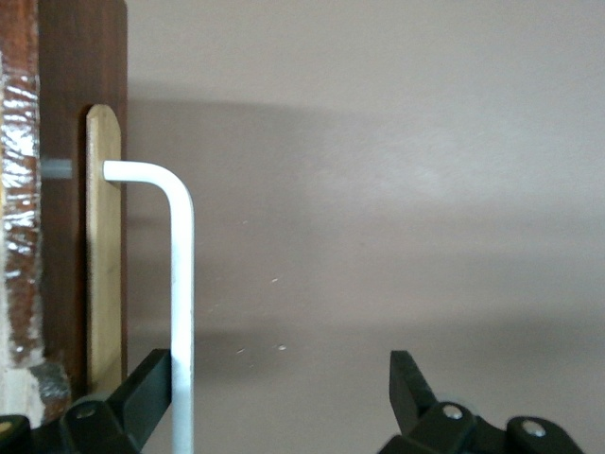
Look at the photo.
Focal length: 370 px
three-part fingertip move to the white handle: left by 6.1 cm; up by 8.7 cm; back by 1.8 cm
